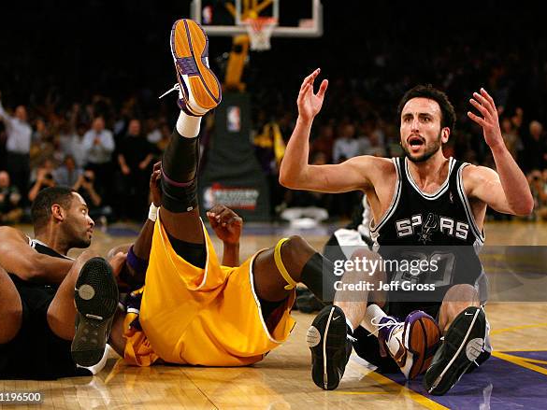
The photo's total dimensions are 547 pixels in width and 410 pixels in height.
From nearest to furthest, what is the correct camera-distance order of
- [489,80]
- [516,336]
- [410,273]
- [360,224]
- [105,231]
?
[410,273]
[516,336]
[360,224]
[105,231]
[489,80]

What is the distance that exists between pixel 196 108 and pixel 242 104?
956cm

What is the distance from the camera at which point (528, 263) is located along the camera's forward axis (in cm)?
958

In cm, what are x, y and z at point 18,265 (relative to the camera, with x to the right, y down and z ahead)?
(-136, 32, 464)

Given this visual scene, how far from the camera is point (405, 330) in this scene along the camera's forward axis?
14.1ft

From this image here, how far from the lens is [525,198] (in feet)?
14.0

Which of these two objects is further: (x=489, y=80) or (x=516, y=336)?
(x=489, y=80)

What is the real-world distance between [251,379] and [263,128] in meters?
11.7

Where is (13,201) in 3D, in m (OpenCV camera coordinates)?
(-4.17, -0.06, 13.97)

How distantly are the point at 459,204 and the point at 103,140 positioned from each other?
10.6 meters

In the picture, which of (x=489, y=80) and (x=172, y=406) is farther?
(x=489, y=80)

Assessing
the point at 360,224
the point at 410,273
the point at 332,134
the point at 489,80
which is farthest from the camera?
the point at 489,80

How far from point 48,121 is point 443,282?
13076 mm

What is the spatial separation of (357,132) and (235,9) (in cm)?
456

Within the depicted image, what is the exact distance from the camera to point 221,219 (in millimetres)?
5140

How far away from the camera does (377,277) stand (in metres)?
4.49

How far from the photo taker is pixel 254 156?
1447 cm

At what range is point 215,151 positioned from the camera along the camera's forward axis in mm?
14372

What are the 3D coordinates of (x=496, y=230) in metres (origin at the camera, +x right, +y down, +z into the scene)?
(3.50, 0.40, 13.64)

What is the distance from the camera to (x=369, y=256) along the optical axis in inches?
175

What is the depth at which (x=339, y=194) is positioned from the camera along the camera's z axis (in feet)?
51.1

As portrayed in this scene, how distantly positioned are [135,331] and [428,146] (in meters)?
1.94
